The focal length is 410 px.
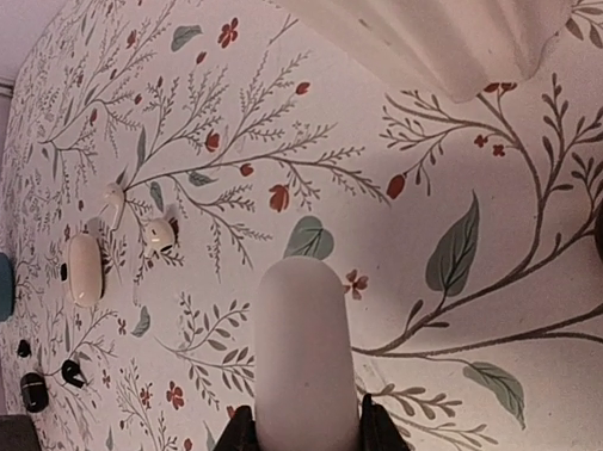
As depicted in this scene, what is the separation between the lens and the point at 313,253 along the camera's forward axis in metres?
0.15

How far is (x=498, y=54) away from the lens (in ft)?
0.30

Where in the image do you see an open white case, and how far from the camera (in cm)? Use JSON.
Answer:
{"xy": [84, 269], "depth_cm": 25.1}

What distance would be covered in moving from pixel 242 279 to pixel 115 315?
0.13 metres

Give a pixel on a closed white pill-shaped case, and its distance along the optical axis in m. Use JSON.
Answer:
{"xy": [305, 372], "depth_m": 0.083}

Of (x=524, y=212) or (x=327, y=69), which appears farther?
(x=327, y=69)

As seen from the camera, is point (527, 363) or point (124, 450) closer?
point (527, 363)

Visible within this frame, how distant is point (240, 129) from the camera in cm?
18.5

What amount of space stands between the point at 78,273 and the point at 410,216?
0.743 ft

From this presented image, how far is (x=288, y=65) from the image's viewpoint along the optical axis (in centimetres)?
16.9

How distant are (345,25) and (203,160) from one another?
0.430ft

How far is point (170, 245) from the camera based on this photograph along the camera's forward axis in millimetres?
211

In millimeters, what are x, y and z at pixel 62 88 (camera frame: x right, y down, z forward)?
(-261, -147, 375)

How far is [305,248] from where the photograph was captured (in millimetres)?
158

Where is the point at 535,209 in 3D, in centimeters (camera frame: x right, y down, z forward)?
(6.9, -0.4, 10.6)

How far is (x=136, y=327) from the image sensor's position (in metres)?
0.23

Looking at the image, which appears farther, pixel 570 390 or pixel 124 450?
pixel 124 450

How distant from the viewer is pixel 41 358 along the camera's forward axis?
0.37 metres

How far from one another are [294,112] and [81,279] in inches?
7.49
